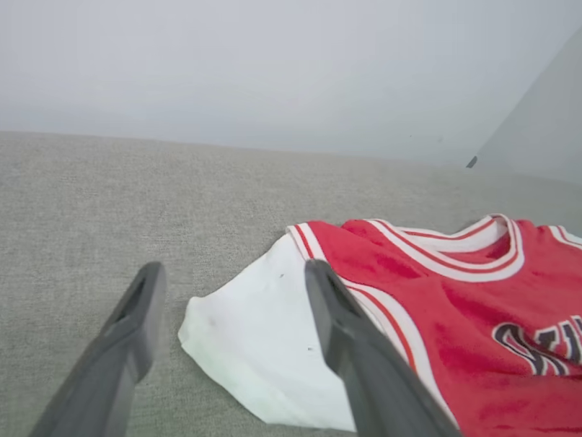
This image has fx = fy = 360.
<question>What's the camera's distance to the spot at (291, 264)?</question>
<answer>0.253 m</answer>
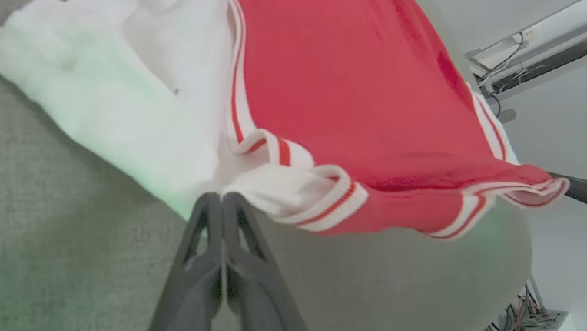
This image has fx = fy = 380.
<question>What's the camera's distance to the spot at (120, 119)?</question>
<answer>0.124 m</answer>
